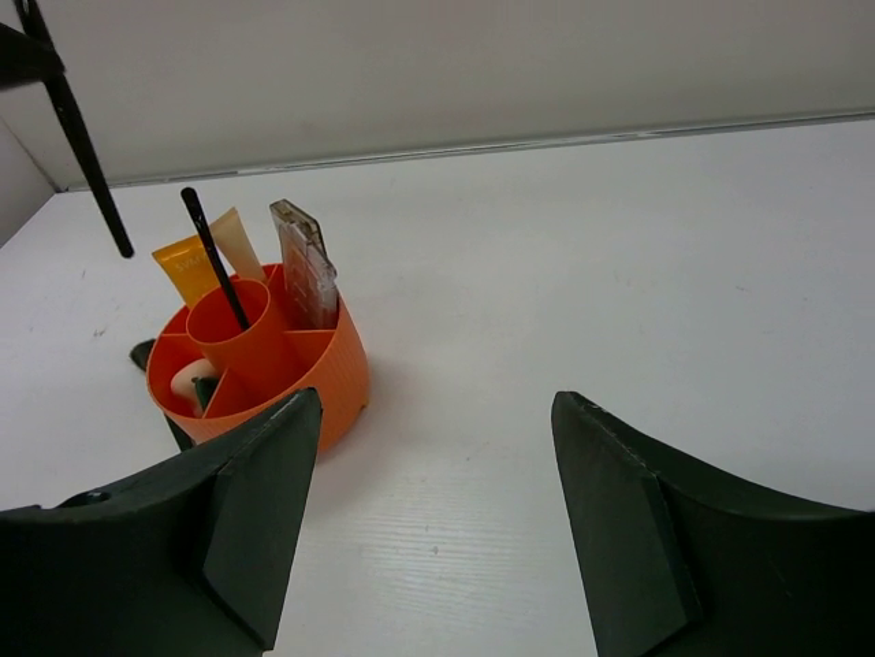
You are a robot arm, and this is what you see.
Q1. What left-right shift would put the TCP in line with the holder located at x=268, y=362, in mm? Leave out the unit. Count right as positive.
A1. -115

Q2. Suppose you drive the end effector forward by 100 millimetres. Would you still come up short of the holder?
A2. Yes.

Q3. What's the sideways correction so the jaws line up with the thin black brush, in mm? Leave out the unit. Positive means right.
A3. -166

